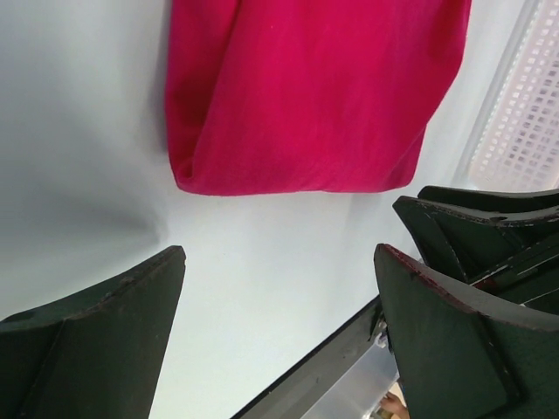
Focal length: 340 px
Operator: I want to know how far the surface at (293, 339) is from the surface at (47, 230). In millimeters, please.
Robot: I'd say 245 millimeters.
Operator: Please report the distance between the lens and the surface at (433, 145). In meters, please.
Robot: About 0.361 meters.
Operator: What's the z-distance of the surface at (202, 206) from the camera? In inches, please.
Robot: 6.4 inches from the camera.
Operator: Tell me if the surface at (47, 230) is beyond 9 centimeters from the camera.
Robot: Yes.
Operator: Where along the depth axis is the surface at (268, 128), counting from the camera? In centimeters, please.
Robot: Its depth is about 13.3 centimeters.
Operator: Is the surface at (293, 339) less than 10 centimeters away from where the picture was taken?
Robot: No.
